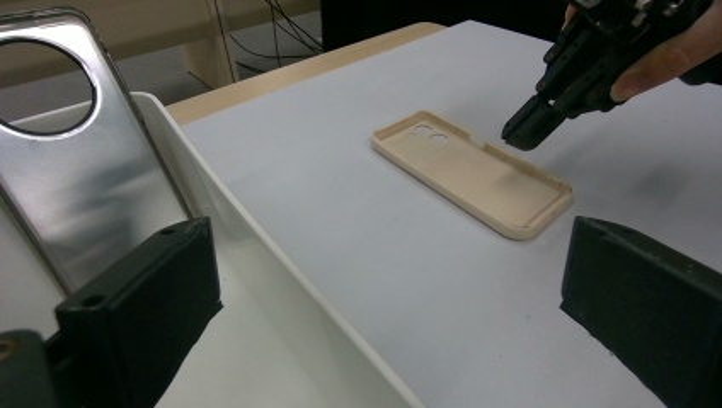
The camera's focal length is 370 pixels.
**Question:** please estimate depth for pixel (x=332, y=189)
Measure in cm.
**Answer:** The camera is 30.9 centimetres from pixel (x=332, y=189).

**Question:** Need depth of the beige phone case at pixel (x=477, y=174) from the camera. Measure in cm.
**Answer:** Maybe 32.5 centimetres.

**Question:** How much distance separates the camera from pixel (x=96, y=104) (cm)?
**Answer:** Its depth is about 21.9 centimetres.

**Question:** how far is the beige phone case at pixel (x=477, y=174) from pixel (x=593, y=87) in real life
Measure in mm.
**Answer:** About 108 millimetres apart.

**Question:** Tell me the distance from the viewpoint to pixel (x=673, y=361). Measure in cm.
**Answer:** It's roughly 6.7 centimetres from the lens.

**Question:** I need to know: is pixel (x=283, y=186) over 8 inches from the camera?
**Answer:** Yes

